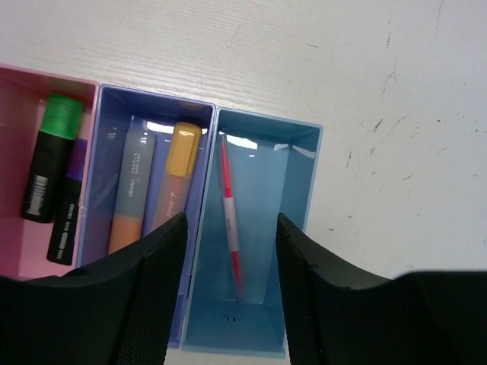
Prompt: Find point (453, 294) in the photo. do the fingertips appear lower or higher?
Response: Higher.

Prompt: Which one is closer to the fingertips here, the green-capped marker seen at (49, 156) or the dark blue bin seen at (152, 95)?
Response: The dark blue bin.

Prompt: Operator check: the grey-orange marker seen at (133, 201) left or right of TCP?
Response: Left.

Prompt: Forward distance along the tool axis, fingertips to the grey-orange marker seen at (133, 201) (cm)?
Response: Approximately 6.2 centimetres.

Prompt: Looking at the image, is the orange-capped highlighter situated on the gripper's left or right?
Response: Left.

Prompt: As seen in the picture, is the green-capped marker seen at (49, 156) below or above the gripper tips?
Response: Above.

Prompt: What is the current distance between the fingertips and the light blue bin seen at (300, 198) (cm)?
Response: Approximately 8.9 centimetres.

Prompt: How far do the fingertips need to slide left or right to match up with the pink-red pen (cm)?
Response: 0.6 centimetres left.

